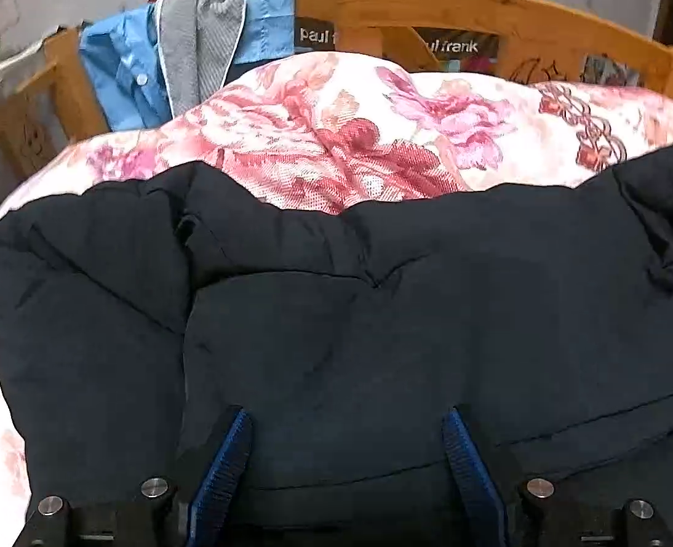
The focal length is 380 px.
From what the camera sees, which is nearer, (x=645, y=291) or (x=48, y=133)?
(x=645, y=291)

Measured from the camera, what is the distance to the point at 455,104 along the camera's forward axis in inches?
10.17

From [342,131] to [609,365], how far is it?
0.207 m

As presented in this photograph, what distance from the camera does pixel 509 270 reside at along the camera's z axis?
13.0 centimetres

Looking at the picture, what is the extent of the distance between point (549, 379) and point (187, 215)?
142 millimetres

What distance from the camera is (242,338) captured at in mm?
117

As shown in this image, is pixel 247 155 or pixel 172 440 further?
pixel 247 155

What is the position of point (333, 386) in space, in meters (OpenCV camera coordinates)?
(-0.001, 0.033, 0.110)

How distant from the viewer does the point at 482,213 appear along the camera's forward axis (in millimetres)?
149

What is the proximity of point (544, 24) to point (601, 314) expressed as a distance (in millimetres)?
378

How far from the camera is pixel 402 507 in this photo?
85 millimetres

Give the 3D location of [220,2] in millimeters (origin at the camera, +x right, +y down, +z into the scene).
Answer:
(-208, -491, 531)

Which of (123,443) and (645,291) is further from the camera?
(645,291)

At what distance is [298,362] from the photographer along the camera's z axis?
0.114m

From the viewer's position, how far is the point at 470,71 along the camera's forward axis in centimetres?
35.0

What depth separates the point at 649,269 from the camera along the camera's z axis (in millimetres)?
128

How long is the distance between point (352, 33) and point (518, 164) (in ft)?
0.727

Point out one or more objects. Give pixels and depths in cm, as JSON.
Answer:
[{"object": "wooden bed", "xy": [466, 11], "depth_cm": 30.6}]
